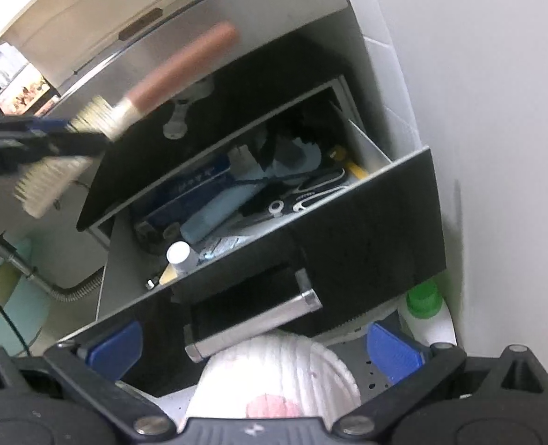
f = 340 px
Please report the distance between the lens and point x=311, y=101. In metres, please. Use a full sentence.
The distance between the lens and point x=311, y=101 is 0.463 m.
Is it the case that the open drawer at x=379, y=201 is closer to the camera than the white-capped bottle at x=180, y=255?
Yes
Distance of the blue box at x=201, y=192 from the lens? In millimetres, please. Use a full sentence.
The blue box at x=201, y=192 is at a depth of 556 mm.
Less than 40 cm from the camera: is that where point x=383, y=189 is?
Yes
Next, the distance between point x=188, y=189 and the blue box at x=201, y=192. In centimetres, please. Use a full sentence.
Measured point to point, point x=188, y=189 and the blue box at x=201, y=192 are 2.3 cm apart.
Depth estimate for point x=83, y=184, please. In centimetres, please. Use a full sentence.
From the lens, point x=83, y=184 is about 81.2 cm away.
